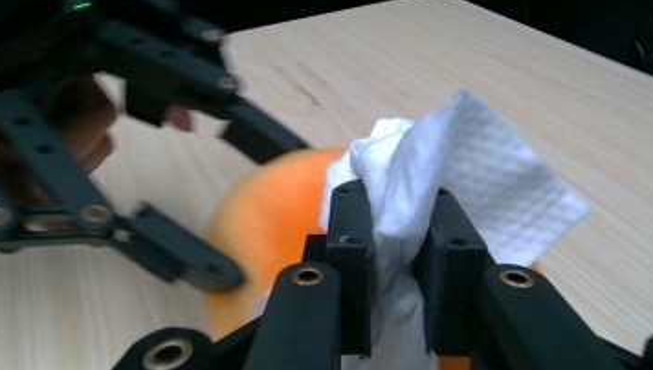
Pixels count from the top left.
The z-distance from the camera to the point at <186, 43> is 16.0 cm.
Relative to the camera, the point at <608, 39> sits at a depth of 136.0 cm.
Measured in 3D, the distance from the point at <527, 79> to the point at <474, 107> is 37.0 cm.
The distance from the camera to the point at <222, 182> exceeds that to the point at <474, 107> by 20.3 cm.
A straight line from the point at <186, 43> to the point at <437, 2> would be 52.1 cm long.
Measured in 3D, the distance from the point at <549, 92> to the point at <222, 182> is 32.5 cm.
